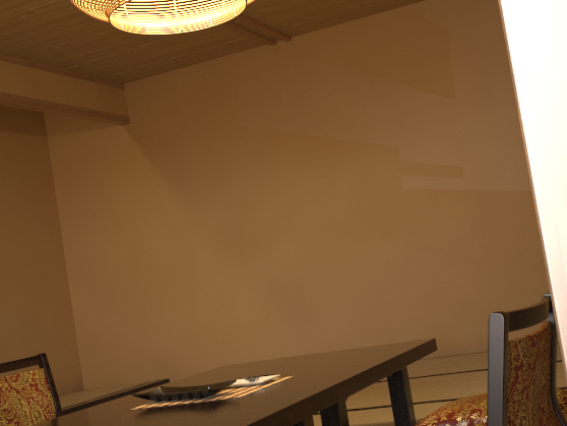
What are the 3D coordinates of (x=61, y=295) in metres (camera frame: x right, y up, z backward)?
(-1.83, -0.68, -7.51)

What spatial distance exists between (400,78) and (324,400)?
4237mm

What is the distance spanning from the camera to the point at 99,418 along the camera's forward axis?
2.77m

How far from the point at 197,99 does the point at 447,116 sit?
2.01m

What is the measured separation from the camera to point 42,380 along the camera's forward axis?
395cm

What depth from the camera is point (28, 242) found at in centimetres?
727

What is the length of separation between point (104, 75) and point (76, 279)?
5.68ft

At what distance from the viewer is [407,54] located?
21.0 ft

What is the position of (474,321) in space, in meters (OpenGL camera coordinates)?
(1.32, -0.75, -6.20)

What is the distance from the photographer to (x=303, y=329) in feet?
22.1

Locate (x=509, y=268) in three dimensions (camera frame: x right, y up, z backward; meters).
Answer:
(1.55, -0.38, -6.10)

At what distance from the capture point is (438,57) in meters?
6.33

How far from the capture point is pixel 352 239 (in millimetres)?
6580

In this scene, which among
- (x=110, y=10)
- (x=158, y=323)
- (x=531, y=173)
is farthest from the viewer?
(x=158, y=323)

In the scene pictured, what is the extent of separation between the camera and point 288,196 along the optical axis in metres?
6.79

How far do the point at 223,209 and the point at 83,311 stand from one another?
1.56 metres

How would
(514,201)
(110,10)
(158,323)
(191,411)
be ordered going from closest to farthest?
(191,411), (110,10), (514,201), (158,323)

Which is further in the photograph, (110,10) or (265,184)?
(265,184)

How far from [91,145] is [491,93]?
10.9ft

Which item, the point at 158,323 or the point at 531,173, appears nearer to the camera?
the point at 531,173

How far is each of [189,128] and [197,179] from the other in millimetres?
409

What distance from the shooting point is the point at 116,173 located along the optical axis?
743 cm

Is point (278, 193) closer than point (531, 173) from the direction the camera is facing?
No
